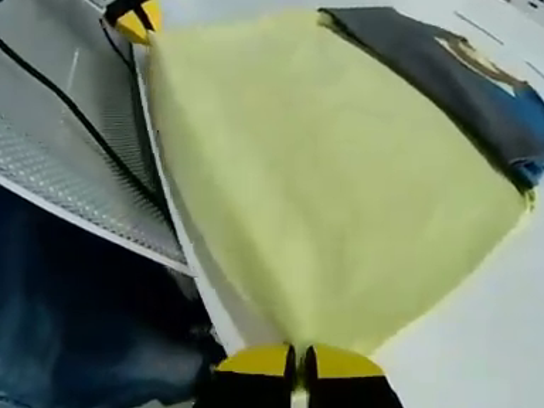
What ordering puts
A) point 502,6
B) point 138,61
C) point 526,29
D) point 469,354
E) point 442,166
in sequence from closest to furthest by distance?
point 469,354 → point 442,166 → point 138,61 → point 526,29 → point 502,6

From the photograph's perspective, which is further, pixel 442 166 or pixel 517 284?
pixel 442 166

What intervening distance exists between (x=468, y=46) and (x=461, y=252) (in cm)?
33.9

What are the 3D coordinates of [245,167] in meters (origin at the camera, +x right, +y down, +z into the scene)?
(-0.015, -0.021, 0.174)

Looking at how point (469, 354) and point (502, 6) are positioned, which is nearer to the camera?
point (469, 354)

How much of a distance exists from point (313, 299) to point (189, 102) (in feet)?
0.538

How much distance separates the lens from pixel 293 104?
0.692 ft

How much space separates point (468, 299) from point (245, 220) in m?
0.131

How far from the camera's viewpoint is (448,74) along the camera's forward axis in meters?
0.244

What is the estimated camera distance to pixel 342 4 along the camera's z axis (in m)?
0.371

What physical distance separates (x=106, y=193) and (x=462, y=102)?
28.5 centimetres

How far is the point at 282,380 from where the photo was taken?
0.268 ft

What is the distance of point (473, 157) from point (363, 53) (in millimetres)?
159

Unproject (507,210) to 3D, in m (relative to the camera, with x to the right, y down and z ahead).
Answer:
(0.163, 0.005, 0.161)

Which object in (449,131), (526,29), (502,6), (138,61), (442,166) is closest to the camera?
(442,166)

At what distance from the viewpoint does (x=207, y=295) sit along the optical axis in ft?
0.470

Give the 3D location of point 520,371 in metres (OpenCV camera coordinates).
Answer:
(0.140, 0.098, 0.106)

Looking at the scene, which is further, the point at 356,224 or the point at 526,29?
the point at 526,29

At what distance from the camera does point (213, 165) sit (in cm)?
17.4

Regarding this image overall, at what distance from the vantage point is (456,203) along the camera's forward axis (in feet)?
0.527

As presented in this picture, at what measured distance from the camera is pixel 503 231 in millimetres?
153

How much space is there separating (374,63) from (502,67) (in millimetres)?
229

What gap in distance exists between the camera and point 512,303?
0.428 feet
